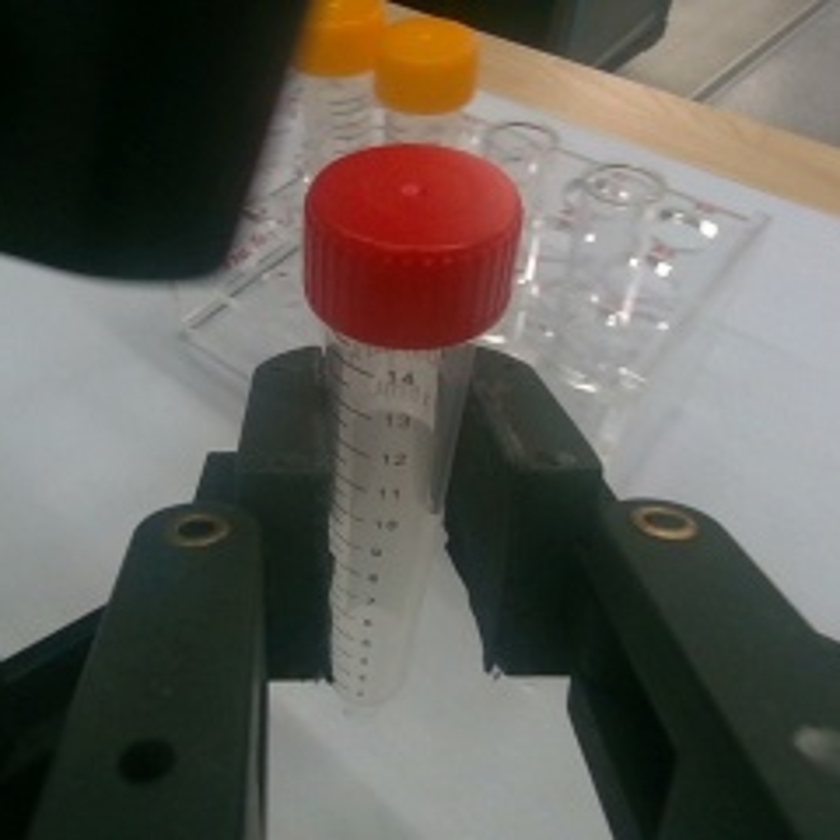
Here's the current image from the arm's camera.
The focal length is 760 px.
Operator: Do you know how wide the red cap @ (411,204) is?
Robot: 17 mm.
